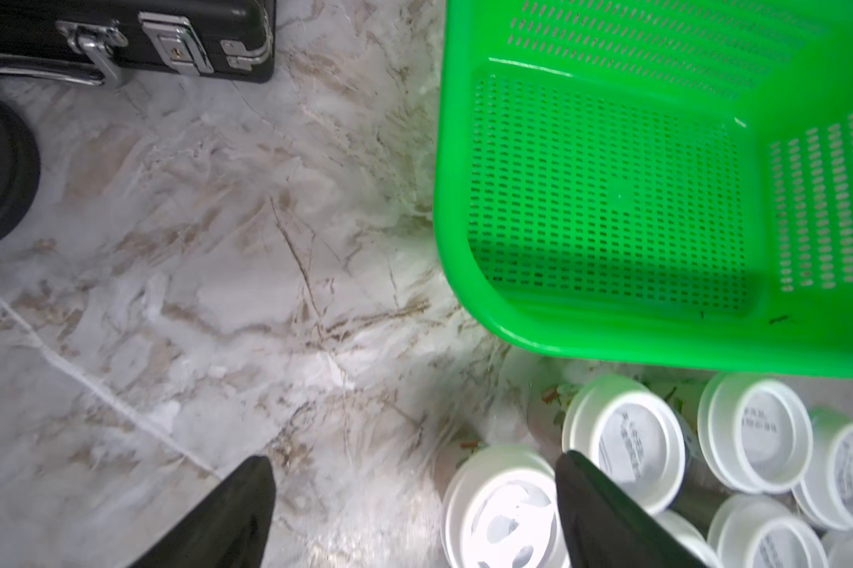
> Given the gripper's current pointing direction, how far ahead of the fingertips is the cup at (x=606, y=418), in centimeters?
Roughly 7.1 cm.
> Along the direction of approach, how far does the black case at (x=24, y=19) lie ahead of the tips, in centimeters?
The black case at (x=24, y=19): 17.2 cm.
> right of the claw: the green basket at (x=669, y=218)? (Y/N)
Y.
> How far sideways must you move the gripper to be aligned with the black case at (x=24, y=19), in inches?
Just about 8.7 in left.
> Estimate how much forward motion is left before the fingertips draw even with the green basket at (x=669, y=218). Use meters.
0.229 m.
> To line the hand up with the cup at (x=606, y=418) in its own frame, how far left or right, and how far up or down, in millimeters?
Go 106 mm right and 62 mm down.
